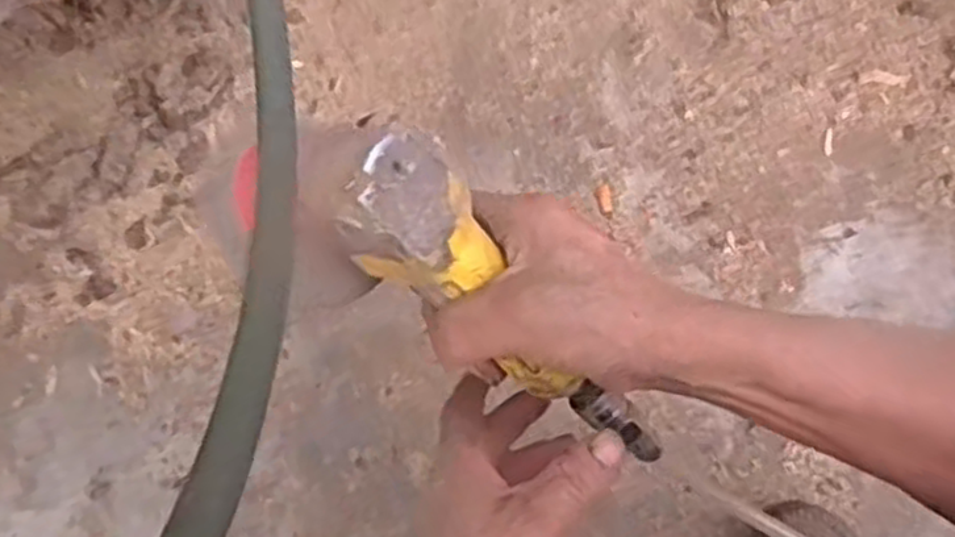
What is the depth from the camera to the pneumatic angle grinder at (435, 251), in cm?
43.2
